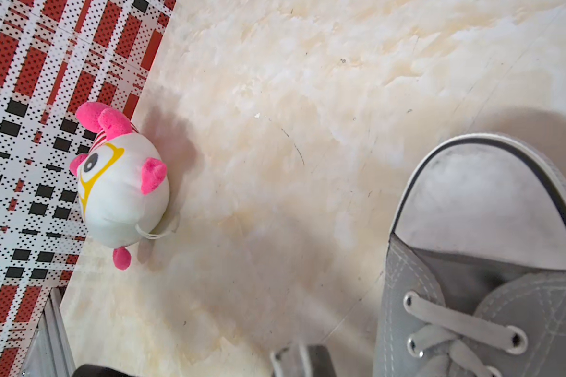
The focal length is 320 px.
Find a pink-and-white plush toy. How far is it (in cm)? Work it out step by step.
Position in the image: (122, 171)
Endpoints: (79, 193), (166, 169)
Span in pixels = sqrt((166 - 79)**2 + (193 - 169)**2) = 90 px
Actual span ~ 9.6 cm
Distance from the camera = focal length * actual span / span in pixels = 320 * 9.6 / 90 = 34.1 cm
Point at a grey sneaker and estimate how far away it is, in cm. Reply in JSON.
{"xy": [496, 365], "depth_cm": 12.0}
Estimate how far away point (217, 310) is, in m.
0.287
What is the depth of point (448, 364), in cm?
12.4
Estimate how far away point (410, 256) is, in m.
0.147
